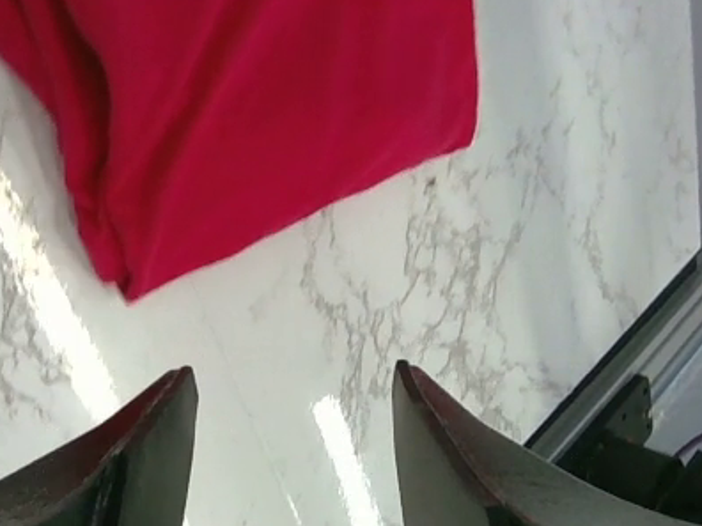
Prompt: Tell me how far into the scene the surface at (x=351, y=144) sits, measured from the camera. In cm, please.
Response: 32.6

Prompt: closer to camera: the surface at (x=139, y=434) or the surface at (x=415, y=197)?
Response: surface at (x=139, y=434)

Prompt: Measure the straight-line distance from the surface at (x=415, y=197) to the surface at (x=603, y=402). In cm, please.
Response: 30.6

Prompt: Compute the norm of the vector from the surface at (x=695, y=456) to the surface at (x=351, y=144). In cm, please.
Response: 39.3

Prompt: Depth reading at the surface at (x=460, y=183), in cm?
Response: 42.7

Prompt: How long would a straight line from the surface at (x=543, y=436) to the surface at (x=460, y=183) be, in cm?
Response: 23.3

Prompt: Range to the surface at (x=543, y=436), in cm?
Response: 54.5

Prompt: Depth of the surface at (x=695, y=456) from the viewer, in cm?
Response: 53.9

